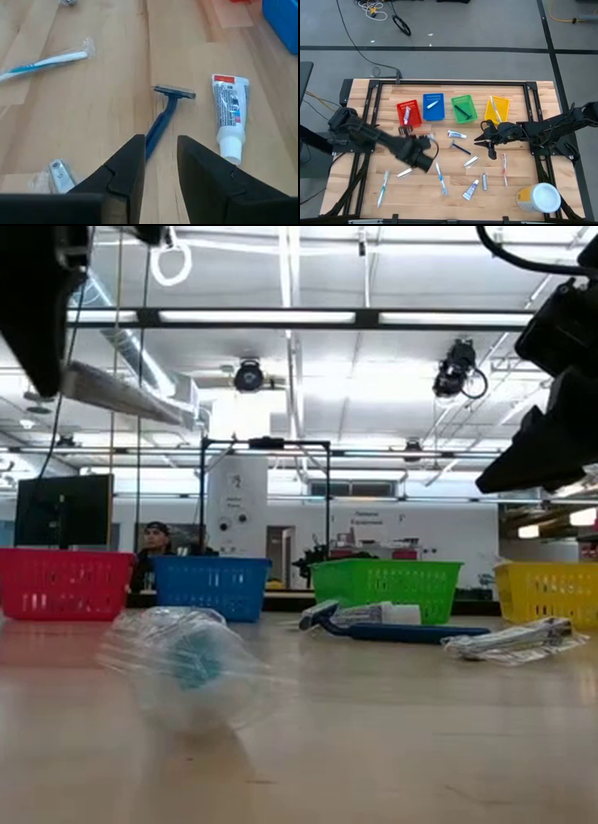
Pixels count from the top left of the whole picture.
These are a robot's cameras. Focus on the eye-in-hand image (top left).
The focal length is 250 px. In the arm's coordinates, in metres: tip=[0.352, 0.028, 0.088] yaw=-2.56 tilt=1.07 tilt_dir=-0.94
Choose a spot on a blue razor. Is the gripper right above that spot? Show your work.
Blue razor: at (162, 118)
Where the gripper would land: (168, 215)
Gap right in the picture ≈ 0.000 m
Gap up in the picture ≈ 0.085 m
Picture right, in the arm's axes = (cos(yaw), sin(yaw)) = (cos(-2.56), sin(-2.56)) = (-0.836, -0.549)
Picture up, in the arm's axes = (-sin(yaw), cos(yaw)) = (0.549, -0.836)
Move = gap right · picture right + gap up · picture up = 0.000 · (-0.836, -0.549) + 0.085 · (0.549, -0.836) = (0.047, -0.071) m
Target = tip + move = (0.352, 0.028) + (0.047, -0.071) = (0.399, -0.043) m
Distance to move = √(0.047² + (-0.071)²) = 0.085 m
Lined up (within 0.02 m)? 0.085 ≥ 0.02, so no
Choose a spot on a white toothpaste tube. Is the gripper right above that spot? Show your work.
White toothpaste tube: at (229, 115)
Where the gripper would land: (168, 215)
Gap right in the picture ≈ 0.057 m
Gap up in the picture ≈ 0.074 m
Picture right, in the arm's axes = (cos(yaw), sin(yaw)) = (cos(-2.56), sin(-2.56)) = (-0.836, -0.549)
Picture up, in the arm's axes = (-sin(yaw), cos(yaw)) = (0.549, -0.836)
Move = gap right · picture right + gap up · picture up = 0.057 · (-0.836, -0.549) + 0.074 · (0.549, -0.836) = (-0.007, -0.093) m
Target = tip + move = (0.352, 0.028) + (-0.007, -0.093) = (0.345, -0.065) m
Distance to move = √((-0.007)² + (-0.093)²) = 0.093 m
Lined up (within 0.02 m)? 0.093 ≥ 0.02, so no
